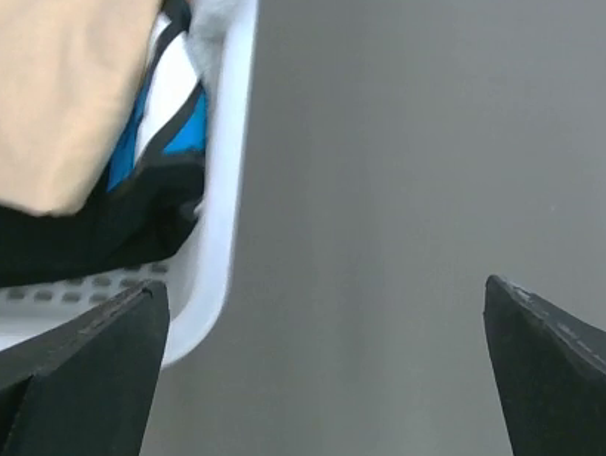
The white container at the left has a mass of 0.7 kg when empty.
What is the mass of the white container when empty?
0.7 kg
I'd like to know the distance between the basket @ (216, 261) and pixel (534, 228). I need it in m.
0.223 meters.
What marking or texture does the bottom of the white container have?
It has rows of small holes or slots.
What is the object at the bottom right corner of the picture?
It is a dark finger of the gripper.
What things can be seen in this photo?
White basket, folded cloths, grey surface, gripper fingers
